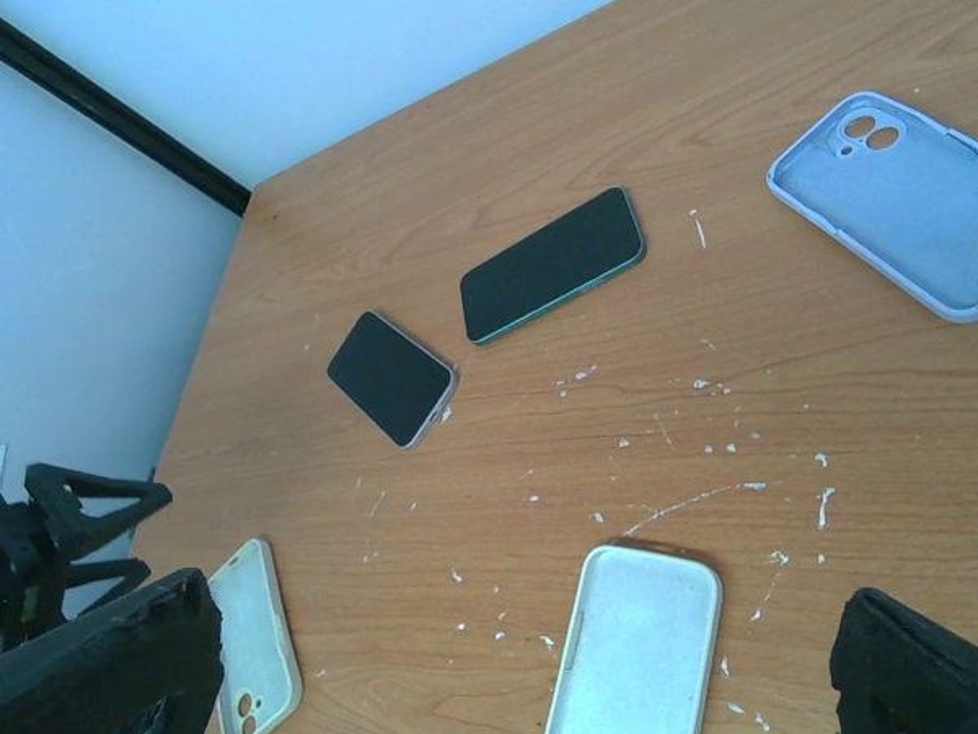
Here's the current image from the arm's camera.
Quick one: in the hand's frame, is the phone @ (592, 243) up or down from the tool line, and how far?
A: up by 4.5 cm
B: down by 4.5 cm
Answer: B
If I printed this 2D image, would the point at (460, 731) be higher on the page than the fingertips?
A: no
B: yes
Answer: A
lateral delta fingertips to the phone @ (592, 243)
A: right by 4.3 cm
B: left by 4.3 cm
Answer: A
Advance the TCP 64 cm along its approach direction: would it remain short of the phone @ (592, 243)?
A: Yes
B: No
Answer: B
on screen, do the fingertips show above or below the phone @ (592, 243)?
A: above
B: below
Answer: B
